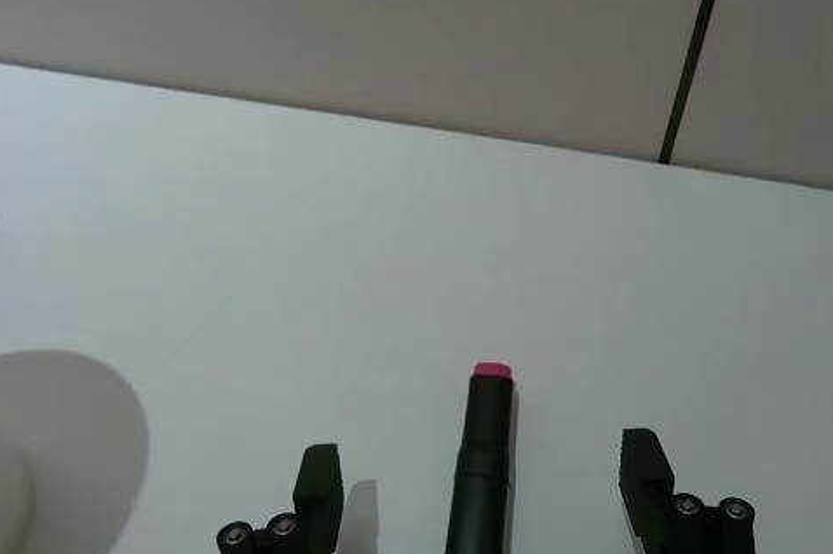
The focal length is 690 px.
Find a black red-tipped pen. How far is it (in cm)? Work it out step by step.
Pixel: (485, 438)
Edges: (453, 480), (512, 488)
Size in pixels = sqrt((512 - 453)^2 + (488 - 480)^2) = 60 px
Actual size: about 1.7 cm
Distance from the camera = focal length * actual size / size in pixels = 690 * 1.7 / 60 = 19.6 cm
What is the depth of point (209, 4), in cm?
28.6
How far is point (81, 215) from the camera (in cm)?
28.2
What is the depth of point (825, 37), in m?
0.226
